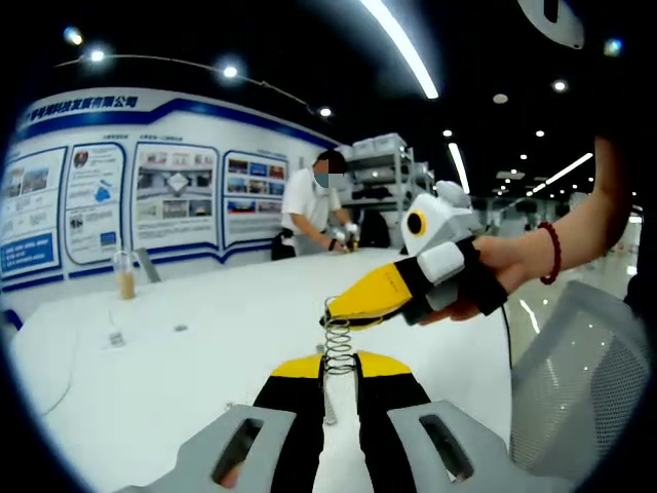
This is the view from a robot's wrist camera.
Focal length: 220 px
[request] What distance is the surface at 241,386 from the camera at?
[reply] 24 cm
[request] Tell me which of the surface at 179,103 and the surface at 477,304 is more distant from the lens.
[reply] The surface at 179,103
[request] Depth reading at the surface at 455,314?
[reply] 18 cm
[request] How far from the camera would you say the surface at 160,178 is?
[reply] 149 cm
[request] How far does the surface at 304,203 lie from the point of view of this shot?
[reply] 155 cm
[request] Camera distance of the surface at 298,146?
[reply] 290 cm
